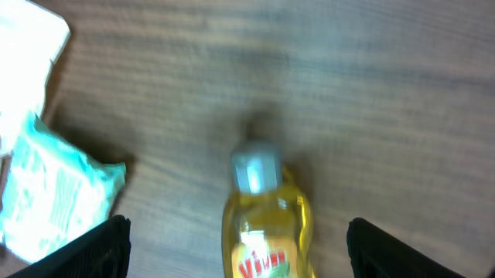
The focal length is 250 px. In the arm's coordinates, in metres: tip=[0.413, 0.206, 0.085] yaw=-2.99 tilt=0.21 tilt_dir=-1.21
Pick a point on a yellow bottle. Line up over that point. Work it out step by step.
Yellow bottle: pixel (267, 225)
Spot straight below the gripper: (249, 178)
Error right in the picture ≈ 0.011 m
Error up in the picture ≈ -0.026 m
Picture right, in the arm's axes = (cos(yaw), sin(yaw)) = (cos(-2.99), sin(-2.99)) = (-0.989, -0.151)
Picture up, in the arm's axes = (-sin(yaw), cos(yaw)) = (0.151, -0.989)
Move = error right · picture right + error up · picture up = 0.011 · (-0.989, -0.151) + (-0.026) · (0.151, -0.989) = (-0.015, 0.024) m
Goal = tip + move = (0.413, 0.206) + (-0.015, 0.024) = (0.398, 0.230) m
Length of the move = √((-0.015)² + 0.024²) = 0.028 m
Lined up before the move (within 0.02 m)? 0.028 ≥ 0.02, so no
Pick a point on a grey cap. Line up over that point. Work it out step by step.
Grey cap: pixel (257, 169)
Spot straight below the gripper: (249, 178)
Error right in the picture ≈ 0.005 m
Error up in the picture ≈ 0.006 m
Picture right, in the arm's axes = (cos(yaw), sin(yaw)) = (cos(-2.99), sin(-2.99)) = (-0.989, -0.151)
Picture up, in the arm's axes = (-sin(yaw), cos(yaw)) = (0.151, -0.989)
Move = error right · picture right + error up · picture up = 0.005 · (-0.989, -0.151) + 0.006 · (0.151, -0.989) = (-0.004, -0.007) m
Goal = tip + move = (0.413, 0.206) + (-0.004, -0.007) = (0.409, 0.199) m
Length of the move = √((-0.004)² + (-0.007)²) = 0.008 m
Lined up before the move (within 0.02 m)? 0.008 < 0.02, so yes
